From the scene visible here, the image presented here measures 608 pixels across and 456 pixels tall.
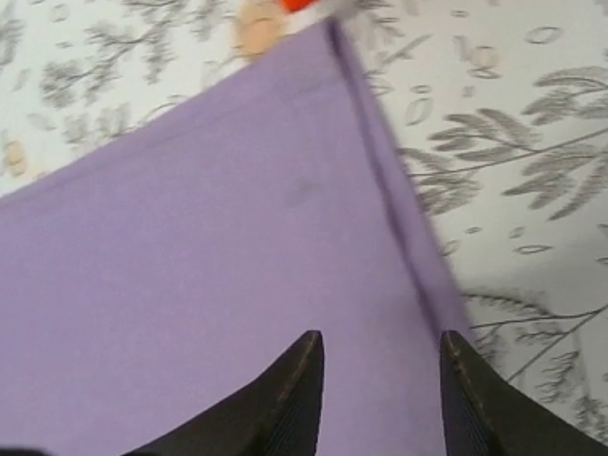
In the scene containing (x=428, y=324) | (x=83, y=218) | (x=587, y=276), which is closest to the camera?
(x=587, y=276)

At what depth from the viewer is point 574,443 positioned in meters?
0.076

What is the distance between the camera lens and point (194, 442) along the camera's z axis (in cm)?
8.3

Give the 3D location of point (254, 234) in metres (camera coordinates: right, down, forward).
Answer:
(-0.016, 0.002, 0.217)

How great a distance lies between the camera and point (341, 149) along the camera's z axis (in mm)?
196

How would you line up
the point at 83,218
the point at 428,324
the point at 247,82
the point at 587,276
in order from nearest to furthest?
the point at 587,276, the point at 428,324, the point at 247,82, the point at 83,218

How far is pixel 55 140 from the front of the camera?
26.1cm

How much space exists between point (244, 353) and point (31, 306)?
0.111 m

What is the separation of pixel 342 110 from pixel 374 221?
0.035m

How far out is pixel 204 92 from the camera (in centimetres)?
22.0

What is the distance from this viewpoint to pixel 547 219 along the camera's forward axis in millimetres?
165

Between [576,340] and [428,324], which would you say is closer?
[576,340]

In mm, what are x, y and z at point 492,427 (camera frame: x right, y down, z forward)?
(26, 28, 83)

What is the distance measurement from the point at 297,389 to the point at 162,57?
0.513 feet

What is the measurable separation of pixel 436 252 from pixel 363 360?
1.72 inches

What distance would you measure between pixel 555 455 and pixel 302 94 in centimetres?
14.9

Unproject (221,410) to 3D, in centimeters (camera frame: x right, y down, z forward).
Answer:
(-1.2, 2.8, 9.7)

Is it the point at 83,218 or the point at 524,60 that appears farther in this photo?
the point at 83,218

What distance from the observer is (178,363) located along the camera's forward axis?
24.3 cm

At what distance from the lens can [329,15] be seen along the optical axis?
0.631ft

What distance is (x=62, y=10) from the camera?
0.251 m

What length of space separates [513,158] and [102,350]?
0.592ft

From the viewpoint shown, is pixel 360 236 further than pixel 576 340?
Yes
